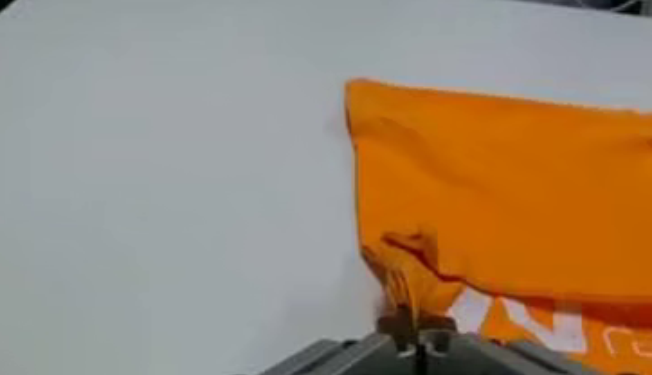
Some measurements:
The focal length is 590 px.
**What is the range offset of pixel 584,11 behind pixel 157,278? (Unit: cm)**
The distance from the camera to pixel 584,11 exceeds that to pixel 157,278 by 37.5 cm.

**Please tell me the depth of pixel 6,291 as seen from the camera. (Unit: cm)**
From the viewpoint of this photo, pixel 6,291 is 28.4 cm away.

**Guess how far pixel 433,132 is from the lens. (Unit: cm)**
In this image, the depth of pixel 433,132 is roughly 40.9 cm.

